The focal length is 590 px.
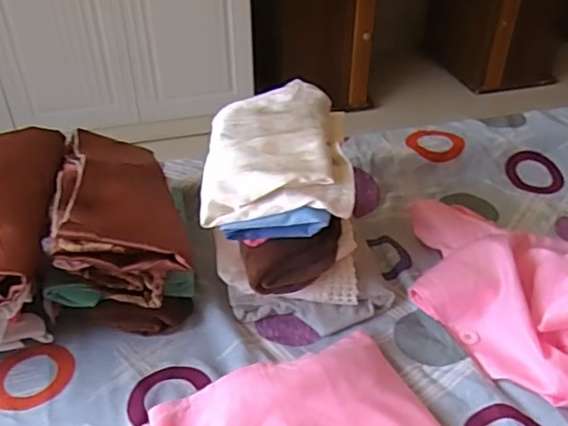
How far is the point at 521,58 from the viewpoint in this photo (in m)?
1.900

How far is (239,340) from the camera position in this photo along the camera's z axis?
27.51 inches

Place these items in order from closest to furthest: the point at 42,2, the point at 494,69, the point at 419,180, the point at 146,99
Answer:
the point at 419,180, the point at 42,2, the point at 146,99, the point at 494,69

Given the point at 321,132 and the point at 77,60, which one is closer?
the point at 321,132

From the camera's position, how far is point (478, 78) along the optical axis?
1.997 metres

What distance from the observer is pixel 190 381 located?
0.663m

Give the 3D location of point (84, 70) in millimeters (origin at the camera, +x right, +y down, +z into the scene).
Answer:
(-541, -387, 1593)

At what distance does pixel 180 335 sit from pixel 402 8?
68.69 inches

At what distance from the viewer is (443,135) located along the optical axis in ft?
3.240

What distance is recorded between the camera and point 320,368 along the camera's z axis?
62.7 centimetres

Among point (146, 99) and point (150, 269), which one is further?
point (146, 99)

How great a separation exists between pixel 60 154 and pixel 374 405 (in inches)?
19.32

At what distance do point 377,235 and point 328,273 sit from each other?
6.34 inches

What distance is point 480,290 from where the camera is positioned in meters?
0.717

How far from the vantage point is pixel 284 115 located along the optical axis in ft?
2.368

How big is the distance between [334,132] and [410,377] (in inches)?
12.03

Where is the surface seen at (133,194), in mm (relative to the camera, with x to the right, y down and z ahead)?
(-175, -21, 682)

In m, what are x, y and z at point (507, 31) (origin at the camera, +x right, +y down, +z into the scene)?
(0.697, -0.568, 1.831)

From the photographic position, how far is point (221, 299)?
75.2cm

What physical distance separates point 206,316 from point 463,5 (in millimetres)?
1624

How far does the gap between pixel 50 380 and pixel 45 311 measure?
0.078 meters

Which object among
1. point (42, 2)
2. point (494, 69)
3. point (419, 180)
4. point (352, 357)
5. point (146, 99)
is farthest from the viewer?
point (494, 69)

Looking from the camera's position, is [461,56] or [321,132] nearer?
[321,132]
